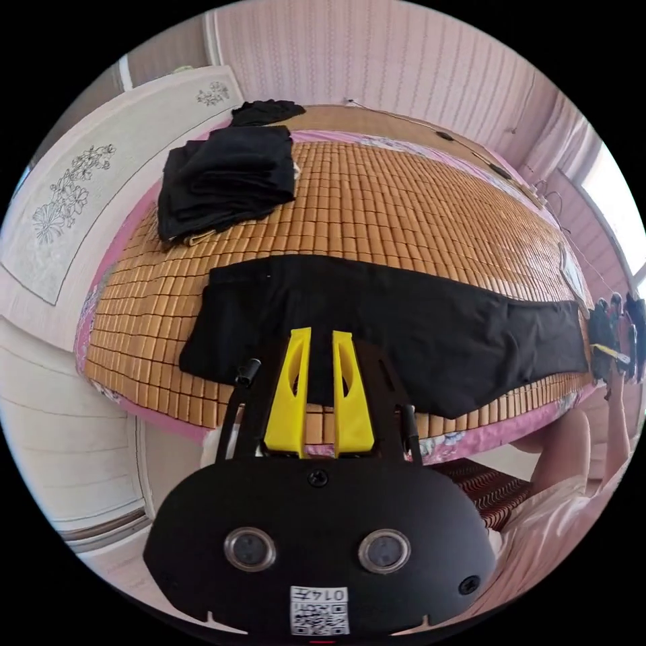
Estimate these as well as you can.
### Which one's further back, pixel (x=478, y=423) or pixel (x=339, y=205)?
pixel (x=339, y=205)

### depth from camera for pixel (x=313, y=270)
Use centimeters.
28.9 cm

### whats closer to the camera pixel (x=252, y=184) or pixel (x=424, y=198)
pixel (x=252, y=184)

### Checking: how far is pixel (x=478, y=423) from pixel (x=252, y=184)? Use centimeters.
56.3 cm

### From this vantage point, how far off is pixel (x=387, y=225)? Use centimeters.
33.8 cm

